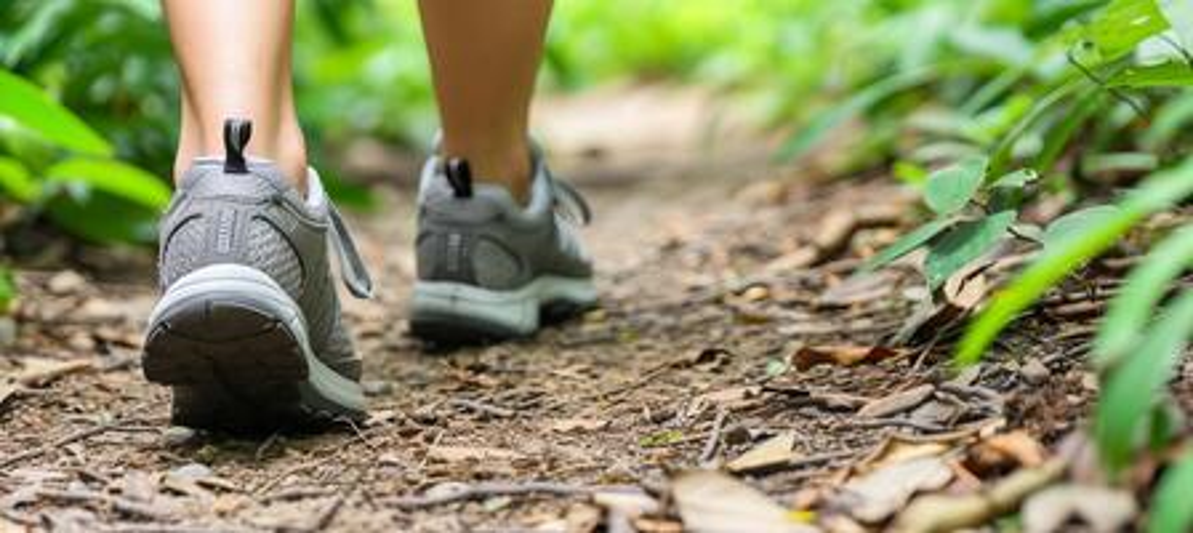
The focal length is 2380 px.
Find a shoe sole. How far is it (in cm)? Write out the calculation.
Pixel: (240, 355)
Opposite edges: (155, 307), (363, 417)
Size in the image = sqrt((363 - 155)^2 + (417 - 307)^2) = 235 px
True size ≈ 10.4 cm
Distance = focal length * true size / size in the image = 2380 * 10.4 / 235 = 105.3 cm
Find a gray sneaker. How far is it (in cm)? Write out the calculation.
Pixel: (254, 299)
Opposite edges: (233, 121), (267, 427)
Size in the image = sqrt((267 - 233)^2 + (427 - 121)^2) = 308 px
True size ≈ 13.8 cm
Distance = focal length * true size / size in the image = 2380 * 13.8 / 308 = 106.6 cm
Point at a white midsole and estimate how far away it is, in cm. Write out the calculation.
Pixel: (267, 302)
Opposite edges: (190, 273), (363, 395)
Size in the image = sqrt((363 - 190)^2 + (395 - 273)^2) = 212 px
True size ≈ 9.2 cm
Distance = focal length * true size / size in the image = 2380 * 9.2 / 212 = 103.3 cm
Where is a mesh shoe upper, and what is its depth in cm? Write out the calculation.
Pixel: (259, 243)
Opposite edges: (185, 177), (360, 366)
Size in the image = sqrt((360 - 185)^2 + (366 - 177)^2) = 258 px
True size ≈ 11.6 cm
Distance = focal length * true size / size in the image = 2380 * 11.6 / 258 = 107.0 cm
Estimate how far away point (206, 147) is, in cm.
108.9
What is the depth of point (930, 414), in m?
1.03
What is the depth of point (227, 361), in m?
1.05
